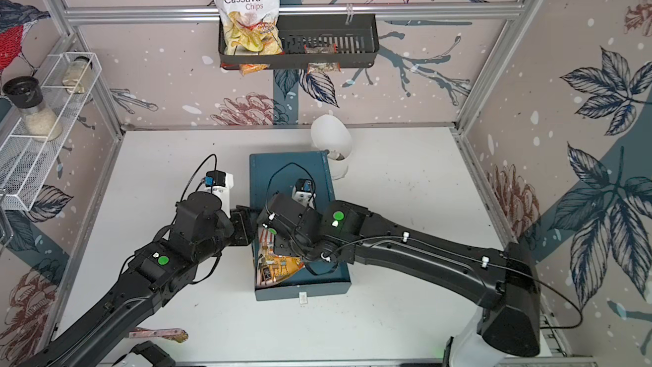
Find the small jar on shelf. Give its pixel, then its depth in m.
(74, 81), 0.843 m
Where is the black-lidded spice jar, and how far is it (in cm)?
(41, 123), 74.1 cm
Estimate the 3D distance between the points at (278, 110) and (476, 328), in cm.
87.2
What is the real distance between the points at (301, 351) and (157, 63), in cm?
87.6
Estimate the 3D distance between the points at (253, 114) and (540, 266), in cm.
92.4
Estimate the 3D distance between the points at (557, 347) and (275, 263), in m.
0.676
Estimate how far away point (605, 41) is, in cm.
72.1
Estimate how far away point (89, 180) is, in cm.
114.2
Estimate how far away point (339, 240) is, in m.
0.498
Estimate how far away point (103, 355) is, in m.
0.462
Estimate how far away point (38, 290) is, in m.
0.858
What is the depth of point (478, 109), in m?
1.182
